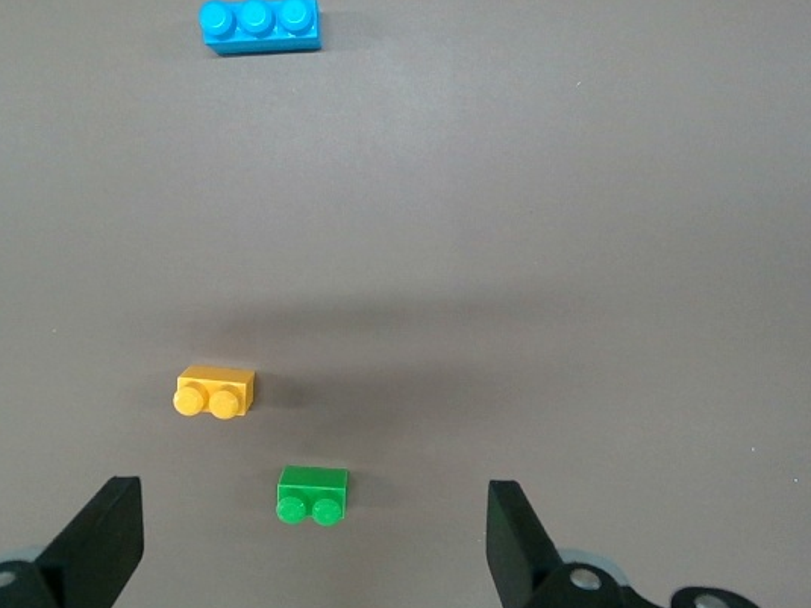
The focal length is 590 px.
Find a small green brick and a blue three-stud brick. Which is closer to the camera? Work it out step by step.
Small green brick: at (308, 492), depth ≈ 53.2 cm
Blue three-stud brick: at (253, 26), depth ≈ 46.0 cm
Compare the depths: 46.0 < 53.2
Closer: blue three-stud brick
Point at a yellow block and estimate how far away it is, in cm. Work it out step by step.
Position in the image: (217, 390)
Edge pixels: (177, 389), (252, 395)
Size in pixels = sqrt((252 - 177)^2 + (395 - 389)^2) = 75 px
Real size ≈ 6.5 cm
Distance = focal length * real size / size in pixels = 590 * 6.5 / 75 = 51.1 cm
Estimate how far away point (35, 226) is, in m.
0.542
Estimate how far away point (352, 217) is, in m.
0.532
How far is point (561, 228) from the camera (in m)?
0.528
